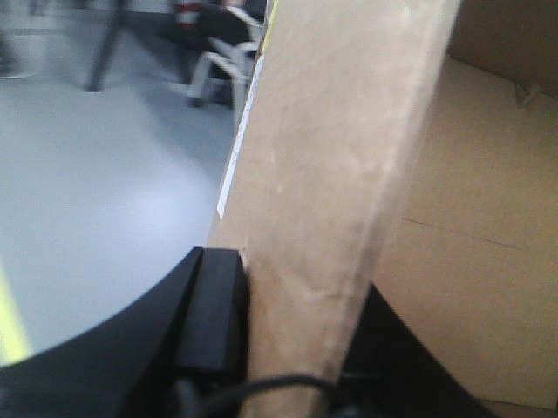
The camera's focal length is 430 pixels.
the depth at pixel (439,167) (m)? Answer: 0.347 m.
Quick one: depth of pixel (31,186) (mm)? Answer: 1617 mm.
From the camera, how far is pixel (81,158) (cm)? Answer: 179.0 cm.
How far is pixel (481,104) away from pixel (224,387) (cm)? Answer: 33.9 cm.
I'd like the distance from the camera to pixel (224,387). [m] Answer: 0.075 m.
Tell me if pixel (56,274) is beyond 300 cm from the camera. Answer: No.
